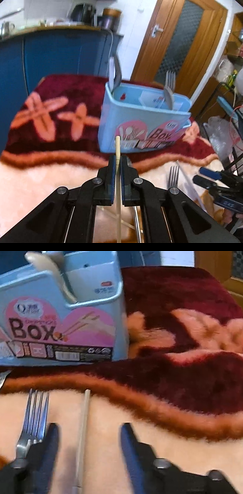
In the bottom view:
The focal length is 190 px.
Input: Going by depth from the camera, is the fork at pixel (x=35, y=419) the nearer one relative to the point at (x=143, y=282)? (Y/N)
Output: Y
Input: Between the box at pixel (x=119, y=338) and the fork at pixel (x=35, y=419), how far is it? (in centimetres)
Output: 11
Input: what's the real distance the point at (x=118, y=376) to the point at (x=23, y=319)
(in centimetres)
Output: 11
